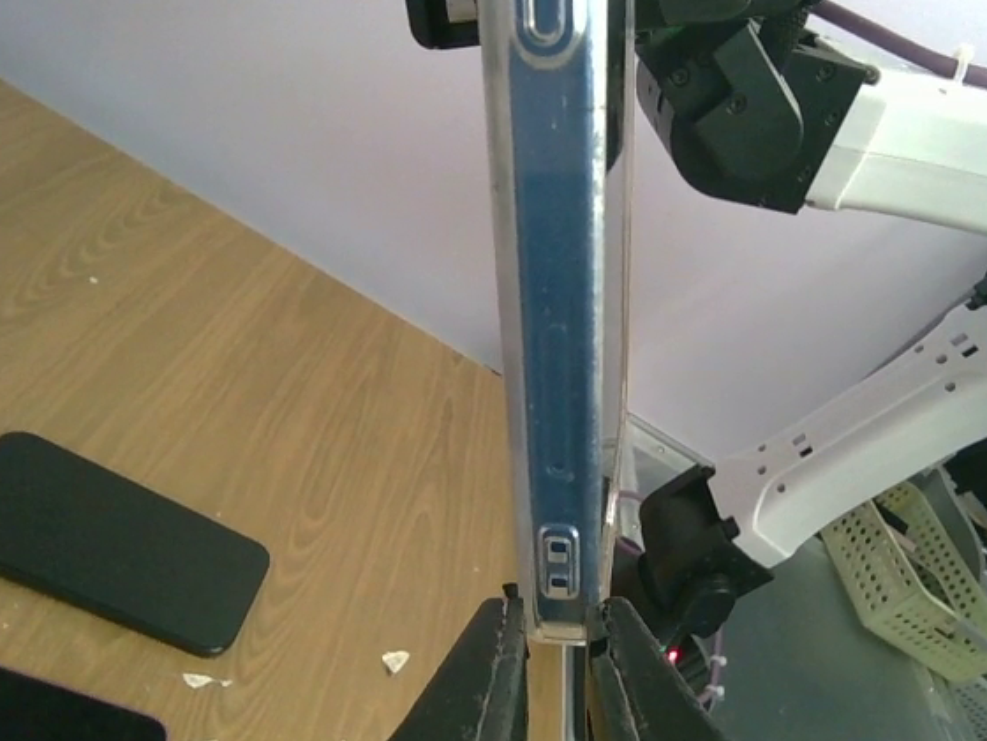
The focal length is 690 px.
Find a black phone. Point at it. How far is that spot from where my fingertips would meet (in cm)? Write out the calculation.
Where the fingertips would meet: pixel (554, 640), depth: about 9.5 cm
Black phone: pixel (83, 535), depth: about 33.6 cm
Ahead = object depth - fingertip depth = 33.6 - 9.5 = 24.1 cm
Right of the fingertips: about -22.9 cm
Down from the fingertips: about 3.6 cm
Total distance = sqrt(ahead^2 + right^2 + down^2) = sqrt(24.1^2 + (-22.9)^2 + 3.6^2) = 33.4 cm
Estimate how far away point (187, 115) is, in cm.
60.3
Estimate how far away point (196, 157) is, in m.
0.62
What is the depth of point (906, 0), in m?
0.54
